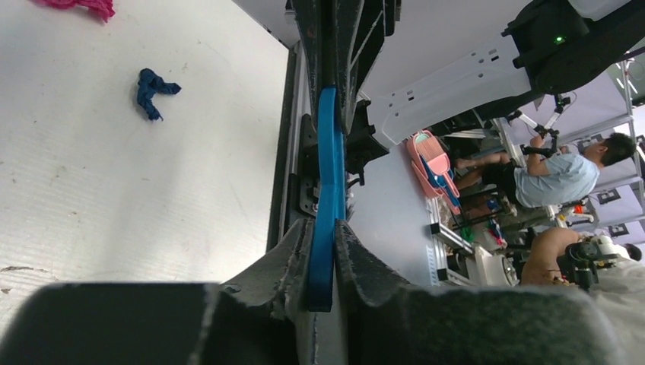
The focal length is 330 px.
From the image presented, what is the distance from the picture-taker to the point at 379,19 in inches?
7.86

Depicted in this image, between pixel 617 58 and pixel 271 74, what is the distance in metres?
0.473

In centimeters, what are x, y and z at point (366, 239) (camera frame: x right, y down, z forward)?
(6.4, 10.7, 64.6)

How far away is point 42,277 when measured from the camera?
25.0cm

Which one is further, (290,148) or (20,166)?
(290,148)

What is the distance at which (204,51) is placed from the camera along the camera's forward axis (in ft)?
1.531

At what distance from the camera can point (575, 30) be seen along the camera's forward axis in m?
0.317

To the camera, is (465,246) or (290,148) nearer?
(290,148)

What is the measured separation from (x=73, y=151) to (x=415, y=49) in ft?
2.185

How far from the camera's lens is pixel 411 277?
746 millimetres

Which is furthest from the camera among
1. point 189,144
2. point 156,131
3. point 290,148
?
point 290,148

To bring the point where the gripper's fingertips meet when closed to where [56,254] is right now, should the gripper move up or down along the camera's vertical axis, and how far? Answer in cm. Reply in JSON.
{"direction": "down", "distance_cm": 3.8}

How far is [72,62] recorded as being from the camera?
0.319 m

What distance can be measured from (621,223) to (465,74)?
399.2 cm

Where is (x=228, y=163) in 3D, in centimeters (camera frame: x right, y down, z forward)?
(-14.1, -2.9, 43.7)

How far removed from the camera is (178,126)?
39.3 centimetres

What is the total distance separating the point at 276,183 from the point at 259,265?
0.419 m

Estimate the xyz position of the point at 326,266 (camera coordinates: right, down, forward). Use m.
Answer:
(-0.003, 0.027, 0.110)

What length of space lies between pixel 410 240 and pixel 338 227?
0.713m

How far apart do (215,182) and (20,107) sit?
0.635 feet

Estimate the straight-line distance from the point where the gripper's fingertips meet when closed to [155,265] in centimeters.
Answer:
25.3

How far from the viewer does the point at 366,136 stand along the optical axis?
45.3 centimetres

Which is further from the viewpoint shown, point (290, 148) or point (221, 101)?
point (290, 148)

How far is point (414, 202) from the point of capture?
910 millimetres

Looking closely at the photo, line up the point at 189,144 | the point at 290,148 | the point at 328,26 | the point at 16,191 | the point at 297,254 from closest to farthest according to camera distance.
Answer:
1. the point at 297,254
2. the point at 328,26
3. the point at 16,191
4. the point at 189,144
5. the point at 290,148

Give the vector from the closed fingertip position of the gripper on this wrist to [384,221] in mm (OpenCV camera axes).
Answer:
(113, 62, 582)

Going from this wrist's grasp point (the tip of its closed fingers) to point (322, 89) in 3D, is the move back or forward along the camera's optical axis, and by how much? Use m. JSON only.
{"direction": "forward", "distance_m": 0.029}
